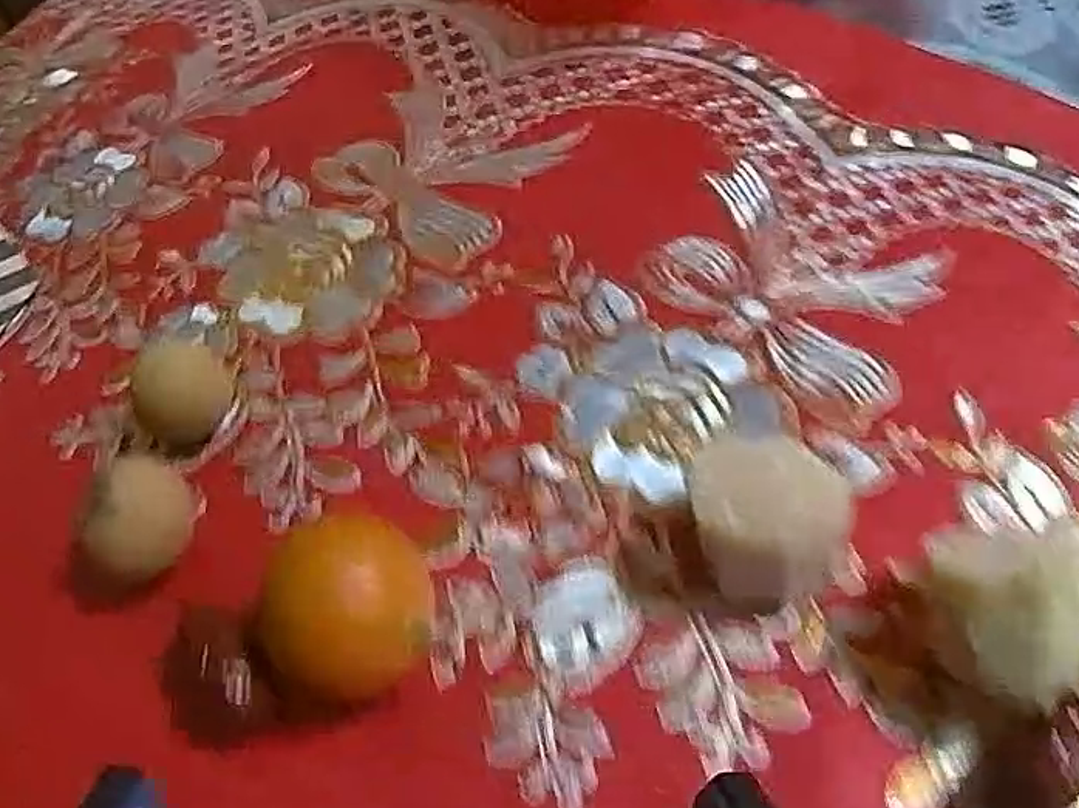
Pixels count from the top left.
Input: Which side edge of the frame is the small orange @ (348, 609) closest to: right or left?
Output: Left
Input: Would turning the camera to the right make the small orange @ (348, 609) drift toward the edge of the frame?
Output: Yes
